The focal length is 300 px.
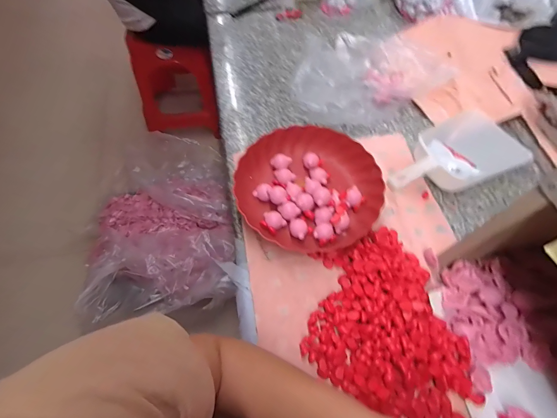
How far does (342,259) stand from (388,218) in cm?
11.4

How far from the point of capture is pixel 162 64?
1.263 metres

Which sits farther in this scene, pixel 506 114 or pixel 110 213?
pixel 110 213

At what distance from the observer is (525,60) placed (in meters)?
0.703

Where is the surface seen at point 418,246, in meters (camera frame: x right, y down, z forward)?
(0.228, 0.060, 0.483)

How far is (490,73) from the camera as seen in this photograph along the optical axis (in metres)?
0.686

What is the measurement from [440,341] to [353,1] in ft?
2.809

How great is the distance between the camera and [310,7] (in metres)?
0.824

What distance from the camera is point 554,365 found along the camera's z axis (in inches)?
15.05

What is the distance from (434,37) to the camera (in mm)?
694

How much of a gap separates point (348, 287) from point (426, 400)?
16.6 centimetres

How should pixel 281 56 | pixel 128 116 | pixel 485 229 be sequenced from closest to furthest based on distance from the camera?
pixel 485 229, pixel 281 56, pixel 128 116

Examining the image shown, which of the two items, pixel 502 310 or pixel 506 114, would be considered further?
pixel 506 114

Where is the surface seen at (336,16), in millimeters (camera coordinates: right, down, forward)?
(161, -532, 815)

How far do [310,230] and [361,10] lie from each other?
0.689 m

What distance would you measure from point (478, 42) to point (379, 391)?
815 mm

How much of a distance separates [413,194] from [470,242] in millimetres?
146

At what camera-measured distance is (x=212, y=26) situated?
774mm

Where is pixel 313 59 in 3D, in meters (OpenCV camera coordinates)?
(0.075, -0.318, 0.630)

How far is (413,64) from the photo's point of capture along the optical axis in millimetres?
603

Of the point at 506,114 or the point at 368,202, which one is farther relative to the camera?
the point at 506,114

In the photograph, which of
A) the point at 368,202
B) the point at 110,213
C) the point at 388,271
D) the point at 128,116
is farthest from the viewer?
the point at 128,116

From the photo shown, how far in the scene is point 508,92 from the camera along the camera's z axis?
26.29 inches
